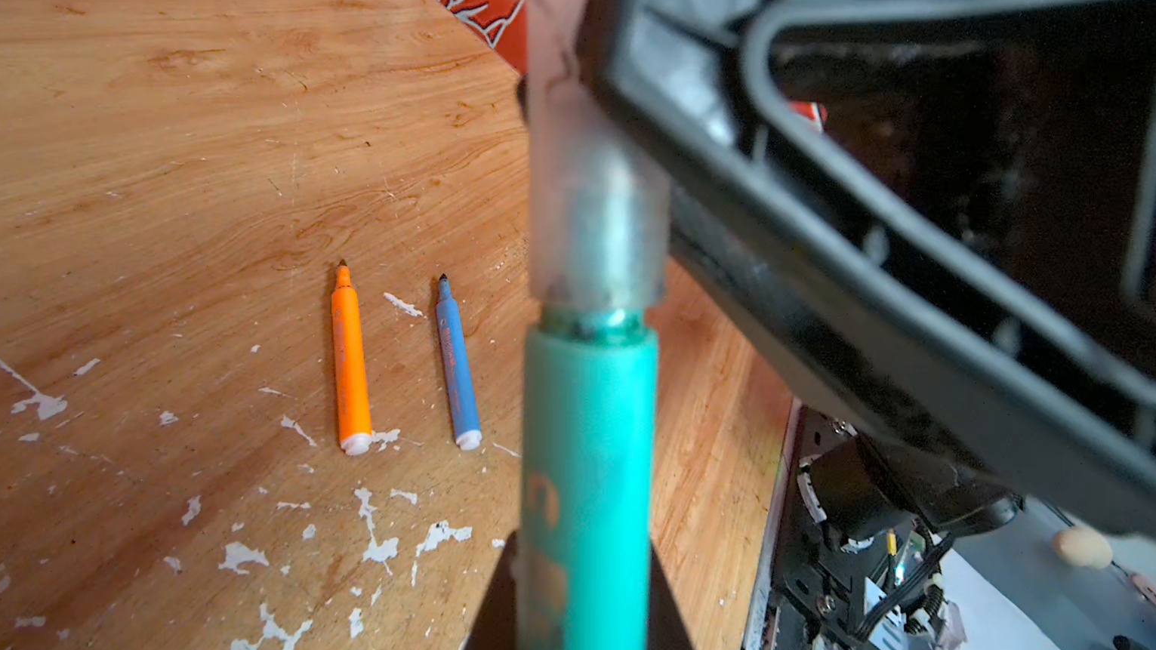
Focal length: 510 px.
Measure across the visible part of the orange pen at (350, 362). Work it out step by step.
Actual size: about 12.0 cm
Edge pixels: (345, 262), (356, 455)
Size in the image = sqrt((356 - 345)^2 + (455 - 262)^2) = 193 px
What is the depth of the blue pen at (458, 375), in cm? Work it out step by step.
Actual size: about 12.0 cm
Edge pixels: (442, 275), (470, 449)
Size in the image = sqrt((470 - 442)^2 + (449 - 275)^2) = 176 px
Distance = focal length * actual size / size in the image = 510 * 12.0 / 176 = 34.8 cm
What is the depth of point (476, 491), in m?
0.292
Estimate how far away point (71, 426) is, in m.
0.224
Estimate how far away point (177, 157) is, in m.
0.337
